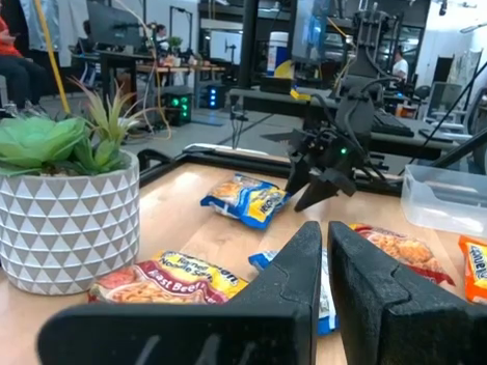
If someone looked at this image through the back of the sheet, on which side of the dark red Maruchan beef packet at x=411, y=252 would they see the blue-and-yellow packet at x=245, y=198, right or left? Right.
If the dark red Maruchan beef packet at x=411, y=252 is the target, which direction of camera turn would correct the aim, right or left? Right.
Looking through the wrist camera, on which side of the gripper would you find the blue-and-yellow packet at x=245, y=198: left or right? Left.
